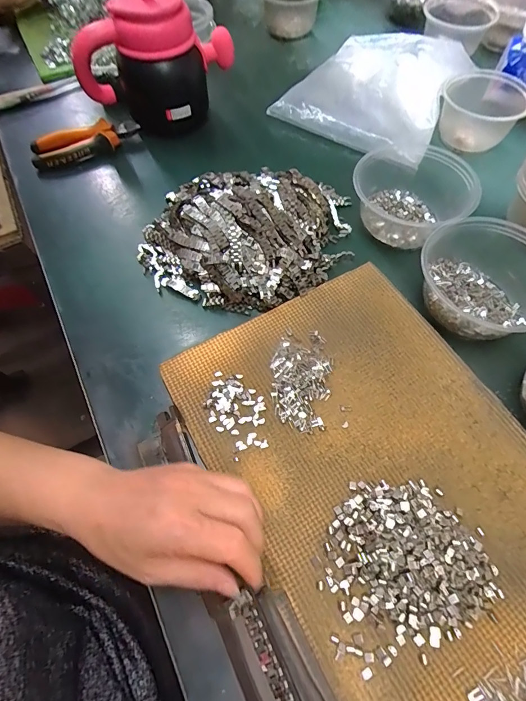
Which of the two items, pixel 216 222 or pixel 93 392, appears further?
pixel 216 222

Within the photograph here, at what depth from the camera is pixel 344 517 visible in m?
0.298

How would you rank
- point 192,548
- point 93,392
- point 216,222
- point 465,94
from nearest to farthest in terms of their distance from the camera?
point 192,548
point 93,392
point 216,222
point 465,94

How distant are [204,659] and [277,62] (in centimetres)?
79.5

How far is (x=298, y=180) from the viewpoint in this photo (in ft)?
1.458

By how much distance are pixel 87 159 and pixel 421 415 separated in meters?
0.542

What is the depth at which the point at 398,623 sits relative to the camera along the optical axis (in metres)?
0.267

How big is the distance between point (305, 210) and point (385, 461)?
28.1 centimetres

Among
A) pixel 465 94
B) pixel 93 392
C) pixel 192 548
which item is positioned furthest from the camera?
pixel 465 94

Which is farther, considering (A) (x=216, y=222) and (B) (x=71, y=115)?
(B) (x=71, y=115)

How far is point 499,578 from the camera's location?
0.925 feet

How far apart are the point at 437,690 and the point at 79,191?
62.4cm

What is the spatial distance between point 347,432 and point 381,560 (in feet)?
0.335

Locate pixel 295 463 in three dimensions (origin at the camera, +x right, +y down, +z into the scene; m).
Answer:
(0.029, 0.098, 0.323)

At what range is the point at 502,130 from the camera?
0.498 m

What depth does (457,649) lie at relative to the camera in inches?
10.31

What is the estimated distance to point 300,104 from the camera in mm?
542

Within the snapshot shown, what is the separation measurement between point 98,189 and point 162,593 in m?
0.474

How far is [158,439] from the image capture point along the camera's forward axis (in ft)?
1.109

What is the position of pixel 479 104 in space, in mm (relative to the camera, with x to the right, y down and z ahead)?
(338, -384, 578)

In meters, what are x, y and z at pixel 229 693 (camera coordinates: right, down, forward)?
(-0.023, 0.237, 0.255)

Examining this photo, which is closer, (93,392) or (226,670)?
(226,670)

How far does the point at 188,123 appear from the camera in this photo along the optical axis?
0.534m
